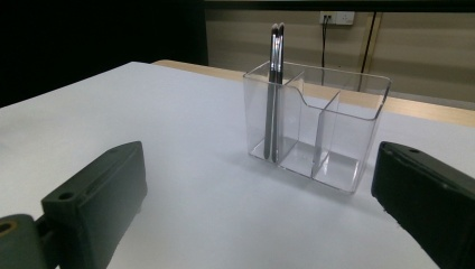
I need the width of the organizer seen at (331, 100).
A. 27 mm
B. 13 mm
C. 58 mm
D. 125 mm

D

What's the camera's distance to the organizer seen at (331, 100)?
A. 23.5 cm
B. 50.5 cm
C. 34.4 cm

A

